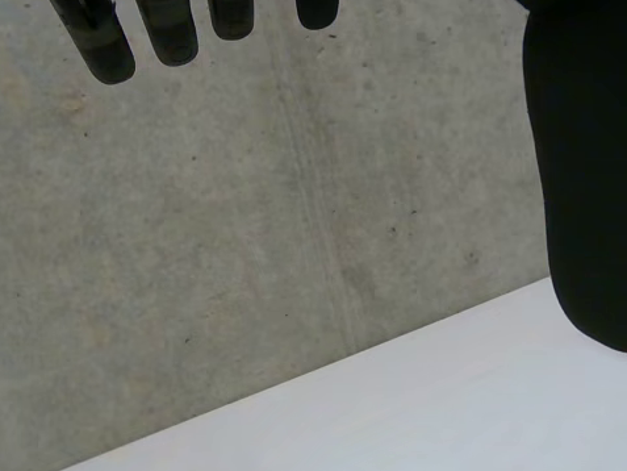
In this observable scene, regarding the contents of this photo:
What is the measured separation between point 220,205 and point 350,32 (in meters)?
0.284

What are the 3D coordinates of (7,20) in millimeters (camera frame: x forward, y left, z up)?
(560, 331, 233)

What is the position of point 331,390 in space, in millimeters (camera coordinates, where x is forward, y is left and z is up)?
(660, -24, -196)

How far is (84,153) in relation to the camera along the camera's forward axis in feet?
1.965

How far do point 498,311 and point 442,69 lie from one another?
1.173 feet

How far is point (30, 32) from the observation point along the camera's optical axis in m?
0.567

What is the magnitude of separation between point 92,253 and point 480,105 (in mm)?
558

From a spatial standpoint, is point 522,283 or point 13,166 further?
point 522,283

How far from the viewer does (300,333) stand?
0.705 m

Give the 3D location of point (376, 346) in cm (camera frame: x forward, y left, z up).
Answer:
(73.2, -9.0, -15.7)

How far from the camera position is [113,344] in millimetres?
637

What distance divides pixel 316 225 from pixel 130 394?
313 mm

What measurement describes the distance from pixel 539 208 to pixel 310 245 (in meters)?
0.375

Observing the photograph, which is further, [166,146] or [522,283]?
[522,283]

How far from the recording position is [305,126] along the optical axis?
0.668 metres

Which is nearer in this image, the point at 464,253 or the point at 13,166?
the point at 13,166

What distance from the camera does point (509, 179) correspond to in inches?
30.25

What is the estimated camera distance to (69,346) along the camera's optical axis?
0.623 meters

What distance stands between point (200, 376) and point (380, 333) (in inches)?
9.96

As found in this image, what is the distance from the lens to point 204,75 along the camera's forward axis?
0.624 m

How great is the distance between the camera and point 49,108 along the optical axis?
583 millimetres
